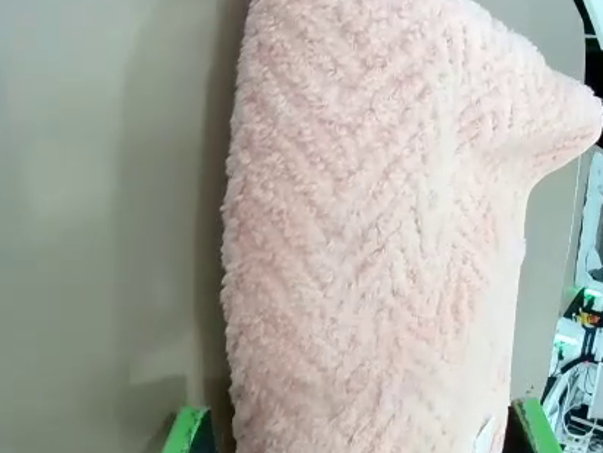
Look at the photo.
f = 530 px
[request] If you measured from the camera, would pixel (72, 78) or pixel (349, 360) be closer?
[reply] Pixel (72, 78).
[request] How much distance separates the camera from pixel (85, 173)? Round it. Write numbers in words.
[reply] Twelve centimetres.
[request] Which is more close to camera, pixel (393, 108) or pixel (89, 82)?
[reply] Pixel (89, 82).
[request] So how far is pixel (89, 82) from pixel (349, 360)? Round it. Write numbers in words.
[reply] Ten centimetres.
